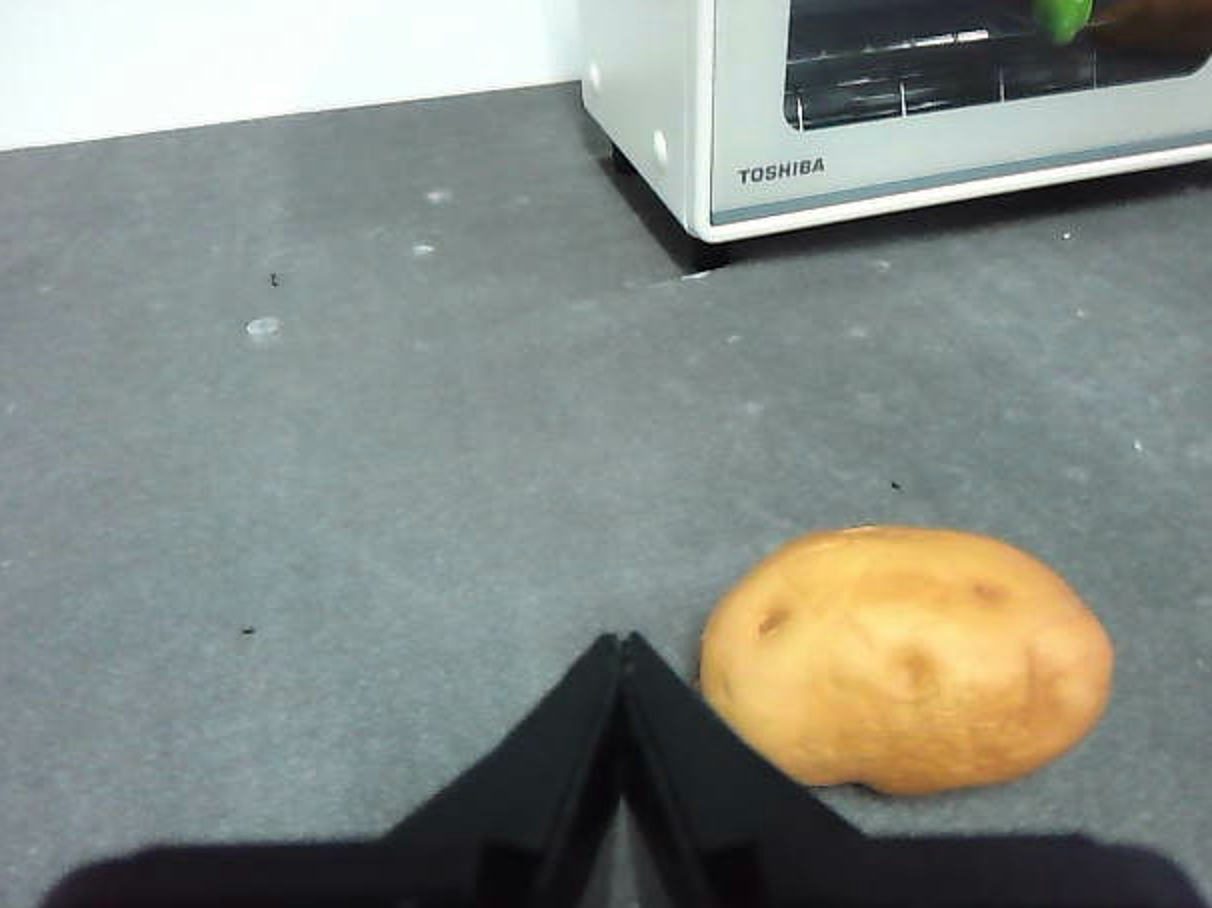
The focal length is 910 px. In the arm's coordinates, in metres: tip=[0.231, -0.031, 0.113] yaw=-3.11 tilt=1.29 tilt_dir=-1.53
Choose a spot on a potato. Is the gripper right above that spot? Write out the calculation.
Potato: pixel (905, 659)
Going straight down, the gripper lands: below the image
Gap right in the image ≈ 0.059 m
Gap up in the image ≈ 0.055 m
Image right, in the arm's axes = (cos(yaw), sin(yaw)) = (cos(-3.11), sin(-3.11)) = (-1.000, -0.032)
Image up, in the arm's axes = (-sin(yaw), cos(yaw)) = (0.032, -1.000)
Move = gap right × image right + gap up × image up = 0.059 × (-1.000, -0.032) + 0.055 × (0.032, -1.000) = (-0.057, -0.057) m
Goal = tip + move = (0.231, -0.031) + (-0.057, -0.057) = (0.174, -0.088) m
Distance to move = √((-0.057)² + (-0.057)²) = 0.081 m
Lined up (within 0.02 m)? 0.081 ≥ 0.02, so no
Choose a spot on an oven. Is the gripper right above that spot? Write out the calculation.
Oven: pixel (905, 119)
Going straight down, the gripper lands: below the image
Gap right in the image ≈ 0.126 m
Gap up in the image ≈ 0.340 m
Image right, in the arm's axes = (cos(yaw), sin(yaw)) = (cos(-3.11), sin(-3.11)) = (-1.000, -0.032)
Image up, in the arm's axes = (-sin(yaw), cos(yaw)) = (0.032, -1.000)
Move = gap right × image right + gap up × image up = 0.126 × (-1.000, -0.032) + 0.340 × (0.032, -1.000) = (-0.115, -0.344) m
Goal = tip + move = (0.231, -0.031) + (-0.115, -0.344) = (0.116, -0.375) m
Distance to move = √((-0.115)² + (-0.344)²) = 0.363 m
Lined up (within 0.02 m)? 0.363 ≥ 0.02, so no
